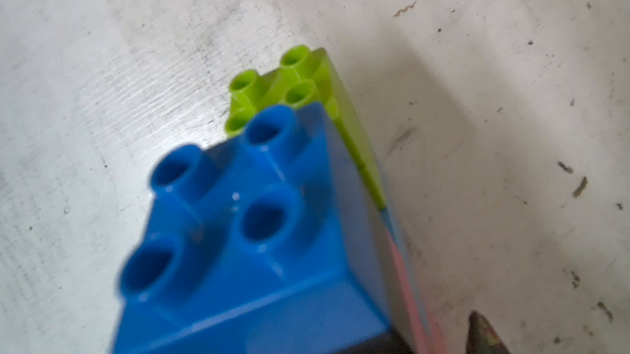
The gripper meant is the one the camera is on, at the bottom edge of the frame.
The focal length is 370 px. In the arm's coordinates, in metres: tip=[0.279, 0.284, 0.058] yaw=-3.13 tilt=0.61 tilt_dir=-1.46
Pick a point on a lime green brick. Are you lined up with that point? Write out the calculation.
Lime green brick: at (260, 94)
Spot straight below the gripper: (380, 288)
Gap right in the picture ≈ -0.033 m
Gap up in the picture ≈ 0.062 m
Picture right, in the arm's axes = (cos(yaw), sin(yaw)) = (cos(-3.13), sin(-3.13)) = (-1.000, -0.012)
Picture up, in the arm's axes = (-sin(yaw), cos(yaw)) = (0.012, -1.000)
Move = gap right × picture right + gap up × picture up = -0.033 × (-1.000, -0.012) + 0.062 × (0.012, -1.000) = (0.034, -0.062) m
Target = tip + move = (0.279, 0.284) + (0.034, -0.062) = (0.313, 0.222) m
Distance to move = √(0.034² + (-0.062)²) = 0.071 m
Lined up (within 0.02 m)? 0.071 ≥ 0.02, so no
